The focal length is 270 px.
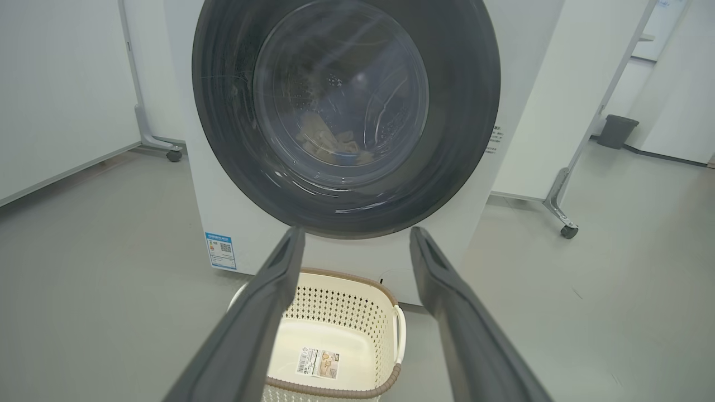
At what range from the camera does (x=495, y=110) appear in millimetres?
379

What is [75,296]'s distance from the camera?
613mm

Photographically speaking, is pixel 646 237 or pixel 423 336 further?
pixel 646 237

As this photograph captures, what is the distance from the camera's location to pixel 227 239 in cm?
64.7

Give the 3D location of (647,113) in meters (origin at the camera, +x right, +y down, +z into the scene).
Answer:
(3.181, -0.895, 2.824)

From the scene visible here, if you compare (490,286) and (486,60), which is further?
(490,286)

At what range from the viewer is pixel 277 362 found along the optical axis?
53.7 centimetres

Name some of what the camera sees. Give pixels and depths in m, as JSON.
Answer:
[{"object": "dark bin", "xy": [618, 129], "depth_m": 3.001}, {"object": "clothes", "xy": [330, 146], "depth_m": 0.531}]

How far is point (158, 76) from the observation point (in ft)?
3.96

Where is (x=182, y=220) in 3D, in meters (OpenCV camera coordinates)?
(-0.586, 0.090, 0.910)

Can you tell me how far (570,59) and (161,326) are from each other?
1.49 meters

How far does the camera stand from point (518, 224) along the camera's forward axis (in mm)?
1145

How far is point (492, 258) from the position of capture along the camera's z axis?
915 millimetres

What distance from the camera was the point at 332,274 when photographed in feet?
1.90

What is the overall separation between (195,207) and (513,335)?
42.04 inches

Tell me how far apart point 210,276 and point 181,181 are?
0.60 metres

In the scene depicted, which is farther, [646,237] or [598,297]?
[646,237]

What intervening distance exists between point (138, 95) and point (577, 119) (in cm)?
192.8
